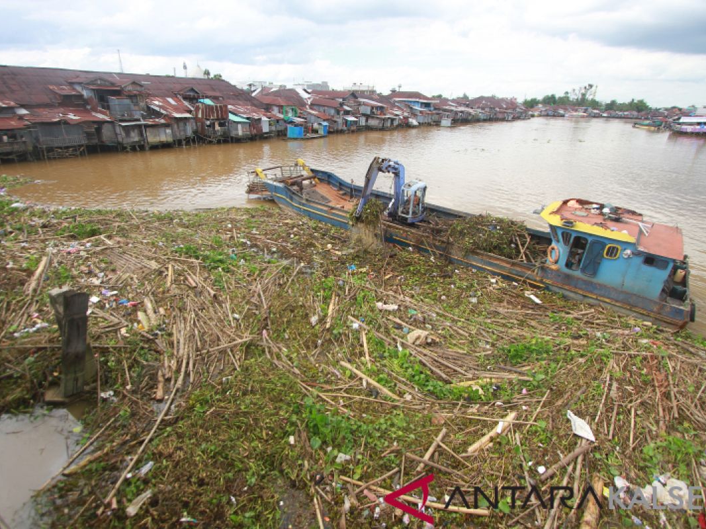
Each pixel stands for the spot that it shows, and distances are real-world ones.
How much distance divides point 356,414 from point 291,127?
4342 centimetres

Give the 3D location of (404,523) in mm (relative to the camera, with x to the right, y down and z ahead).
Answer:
(603, 3047, 4253)

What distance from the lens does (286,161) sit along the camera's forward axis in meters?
31.8

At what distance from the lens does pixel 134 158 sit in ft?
96.9

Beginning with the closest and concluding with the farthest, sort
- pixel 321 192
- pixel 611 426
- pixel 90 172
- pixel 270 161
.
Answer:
pixel 611 426, pixel 321 192, pixel 90 172, pixel 270 161

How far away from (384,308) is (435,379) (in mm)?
2292

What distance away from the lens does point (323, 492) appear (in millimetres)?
4553

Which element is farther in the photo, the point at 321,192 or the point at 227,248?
the point at 321,192

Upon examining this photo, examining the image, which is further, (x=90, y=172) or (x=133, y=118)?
(x=133, y=118)

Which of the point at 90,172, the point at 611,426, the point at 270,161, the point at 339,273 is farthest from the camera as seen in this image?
the point at 270,161

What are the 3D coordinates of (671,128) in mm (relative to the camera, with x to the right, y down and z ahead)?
(65994, -28212, 76913)

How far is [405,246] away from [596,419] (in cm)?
735

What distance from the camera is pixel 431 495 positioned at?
14.9ft

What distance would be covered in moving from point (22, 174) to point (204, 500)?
91.1 feet

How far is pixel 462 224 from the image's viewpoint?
37.3 ft

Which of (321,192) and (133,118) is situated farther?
(133,118)

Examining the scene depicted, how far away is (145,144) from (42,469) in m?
34.2

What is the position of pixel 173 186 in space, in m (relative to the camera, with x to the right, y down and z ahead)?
(-11.39, -4.98, 22.37)

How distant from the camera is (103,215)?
1289 centimetres

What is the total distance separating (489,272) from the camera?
10.7 metres

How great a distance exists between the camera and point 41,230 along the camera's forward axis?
10.8m

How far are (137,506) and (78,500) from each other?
0.75m

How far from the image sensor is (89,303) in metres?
7.35
